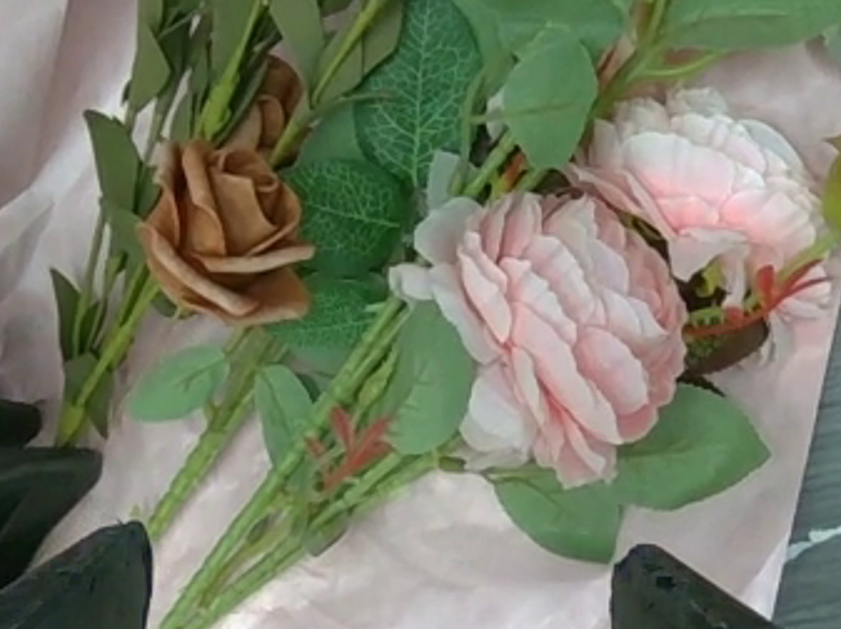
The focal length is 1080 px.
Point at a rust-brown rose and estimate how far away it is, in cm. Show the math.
Position in the image: (223, 245)
Opposite edges: (219, 314), (235, 148)
Size in the image = √((235 - 219)² + (314 - 148)²) = 167 px
Actual size ≈ 4.4 cm
Depth = focal length · actual size / size in the image = 1080 · 4.4 / 167 = 28.5 cm
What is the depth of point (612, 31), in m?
0.253
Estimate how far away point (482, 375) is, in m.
0.256
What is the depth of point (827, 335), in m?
0.276
